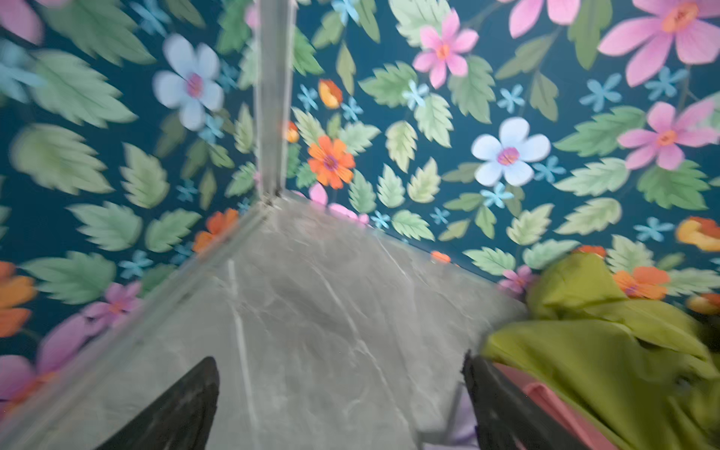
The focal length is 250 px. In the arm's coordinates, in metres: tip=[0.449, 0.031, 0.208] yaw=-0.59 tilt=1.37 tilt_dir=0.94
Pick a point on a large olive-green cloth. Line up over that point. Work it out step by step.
Large olive-green cloth: at (621, 355)
Where the gripper would land: below the picture
Gap right in the picture ≈ 0.299 m
Gap up in the picture ≈ 0.075 m
Picture right, in the arm's axes = (cos(yaw), sin(yaw)) = (cos(-0.59), sin(-0.59)) = (0.831, -0.556)
Picture up, in the arm's axes = (-sin(yaw), cos(yaw)) = (0.556, 0.831)
Move = gap right × picture right + gap up × picture up = 0.299 × (0.831, -0.556) + 0.075 × (0.556, 0.831) = (0.290, -0.104) m
New position = tip + move = (0.449, 0.031) + (0.290, -0.104) = (0.739, -0.073) m
Length of the move = √(0.290² + (-0.104)²) = 0.308 m
Lined up already (within 0.02 m)? 0.308 ≥ 0.02, so no
